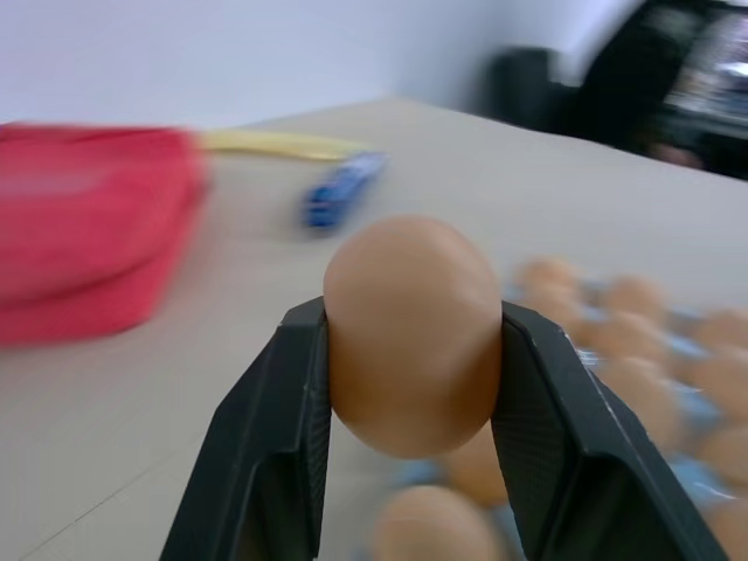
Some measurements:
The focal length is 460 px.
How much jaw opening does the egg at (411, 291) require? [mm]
Around 31 mm
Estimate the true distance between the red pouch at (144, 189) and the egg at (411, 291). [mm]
Around 283 mm
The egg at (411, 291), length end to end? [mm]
Around 48 mm
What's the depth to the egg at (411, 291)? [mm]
Around 81 mm
